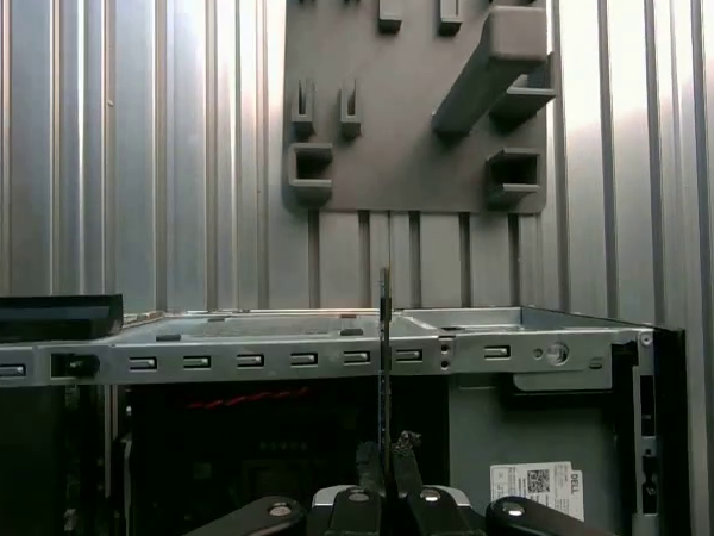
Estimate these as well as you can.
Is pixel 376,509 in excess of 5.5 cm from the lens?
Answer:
yes
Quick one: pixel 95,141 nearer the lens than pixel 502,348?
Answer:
no
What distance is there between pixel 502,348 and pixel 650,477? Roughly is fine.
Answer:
Pixel 650,477 lies at a distance from pixel 502,348 of about 9 cm.
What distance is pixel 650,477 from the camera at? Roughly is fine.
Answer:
The camera is separated from pixel 650,477 by 21 cm.
